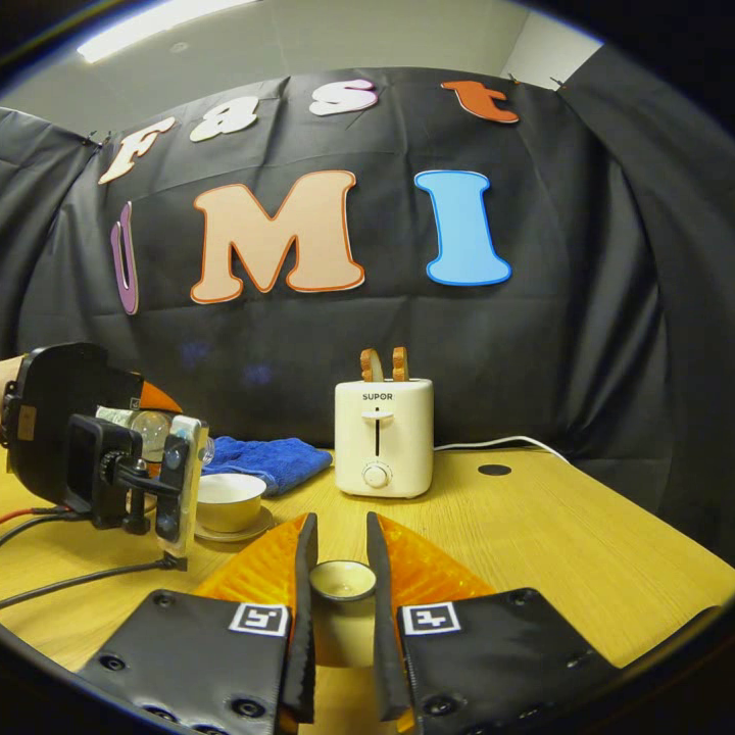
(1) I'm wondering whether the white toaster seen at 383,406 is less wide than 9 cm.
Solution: no
